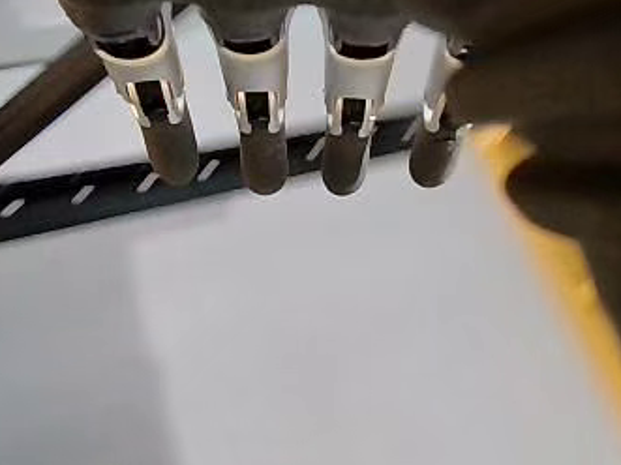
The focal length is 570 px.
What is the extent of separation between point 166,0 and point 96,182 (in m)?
0.456

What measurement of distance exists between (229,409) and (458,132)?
2.057 feet

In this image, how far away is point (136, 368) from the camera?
0.697 meters

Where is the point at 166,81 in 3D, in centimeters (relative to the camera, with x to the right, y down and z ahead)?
(-3.3, -3.4, 13.0)

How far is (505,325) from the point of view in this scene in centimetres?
86.4

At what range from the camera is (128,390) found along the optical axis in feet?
2.235

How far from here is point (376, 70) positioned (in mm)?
133

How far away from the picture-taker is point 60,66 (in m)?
0.377

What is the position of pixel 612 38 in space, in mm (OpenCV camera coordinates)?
(27, -17, 53)

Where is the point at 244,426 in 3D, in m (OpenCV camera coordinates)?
(-0.083, 0.247, 0.697)

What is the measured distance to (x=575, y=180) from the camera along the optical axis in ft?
0.216

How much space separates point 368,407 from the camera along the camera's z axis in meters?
0.750

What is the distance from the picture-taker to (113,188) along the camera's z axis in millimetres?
505

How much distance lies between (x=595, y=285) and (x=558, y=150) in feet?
0.067

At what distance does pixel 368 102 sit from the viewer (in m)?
0.147
